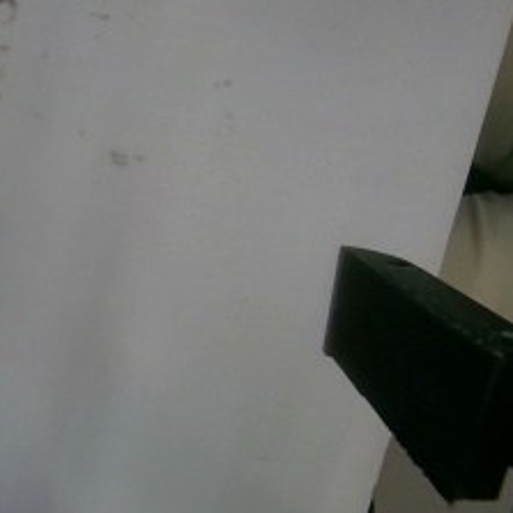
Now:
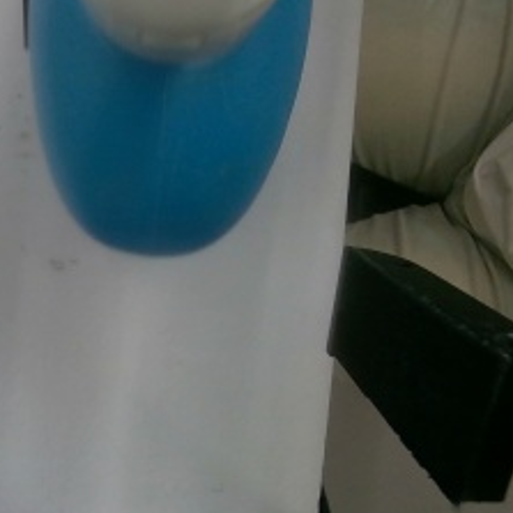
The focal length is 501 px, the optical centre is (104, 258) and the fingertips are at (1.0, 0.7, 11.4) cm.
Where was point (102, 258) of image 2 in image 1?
[171, 159]
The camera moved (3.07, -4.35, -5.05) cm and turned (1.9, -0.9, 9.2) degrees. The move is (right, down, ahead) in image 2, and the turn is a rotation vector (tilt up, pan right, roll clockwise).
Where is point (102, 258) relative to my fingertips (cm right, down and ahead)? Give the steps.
In image 1: (171, 159)
Lens distortion: small
Corrected for the turn = (171, 159) rotated by (-1.9, 0.9, -9.2) degrees = (163, 166)
Disparity in y = 166 - 258 = -92 px
Pixels from centre = 166 - 258 = -92 px
Depth = (focal length * move down - pixels from centre * move ahead) / disparity = (501 * (-4.35) - (-92) * (-5.05)) / (-92) = (-2179.35 - 464.6) / (-92) = -2643.95 / (-92) = 28.7 cm
Right of the camera = (x - centre x) * depth / focal length = (102 - 104) * 28.7 / 501 = -0.1 cm
Down from the camera = (y - centre y) * depth / focal length = (258 - 258) * 28.7 / 501 = 0.0 cm
Offset = (right, down, depth) - fingertips = (-0.1, 0.0, 28.7) - (1.0, 0.7, 11.4) = (-1.1, -0.7, 17.3) cm
Between the fingers? no
